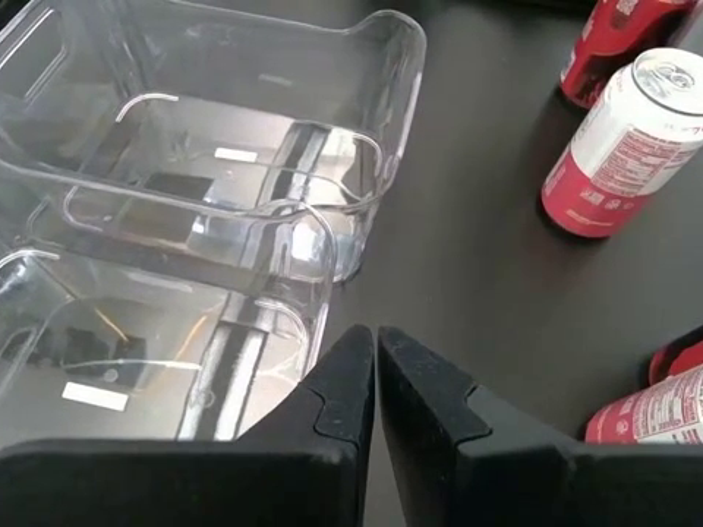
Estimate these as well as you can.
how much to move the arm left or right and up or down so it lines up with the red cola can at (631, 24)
Right by 21.6 cm, up by 10.9 cm
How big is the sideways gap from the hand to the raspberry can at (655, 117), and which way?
Right by 16.9 cm
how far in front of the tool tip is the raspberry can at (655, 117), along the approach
18.0 cm
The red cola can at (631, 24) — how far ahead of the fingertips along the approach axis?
30.6 cm
